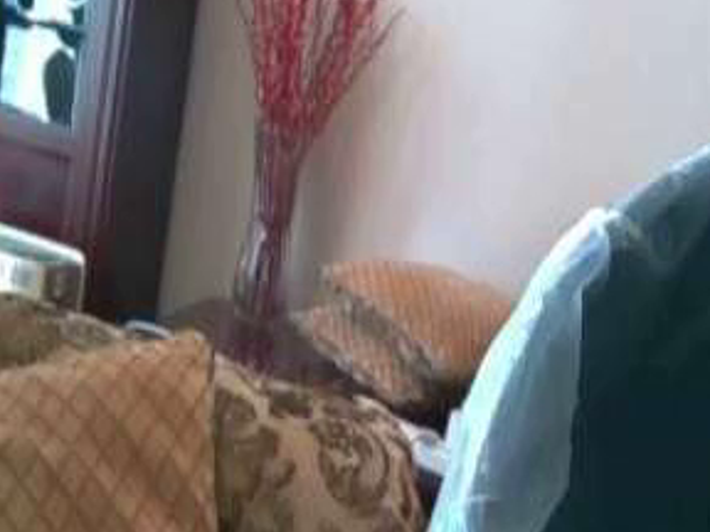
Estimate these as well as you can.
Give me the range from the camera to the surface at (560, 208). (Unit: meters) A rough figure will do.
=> The camera is 2.05 meters from the surface at (560, 208).
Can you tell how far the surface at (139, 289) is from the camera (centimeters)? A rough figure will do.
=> I'd estimate 215 centimeters.
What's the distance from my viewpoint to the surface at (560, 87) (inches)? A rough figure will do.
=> 82 inches.
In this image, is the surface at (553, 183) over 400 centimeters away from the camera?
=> nope
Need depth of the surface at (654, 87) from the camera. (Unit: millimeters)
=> Depth: 2048 millimeters.
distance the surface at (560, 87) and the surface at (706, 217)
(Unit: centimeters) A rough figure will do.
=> Straight line: 199 centimeters.
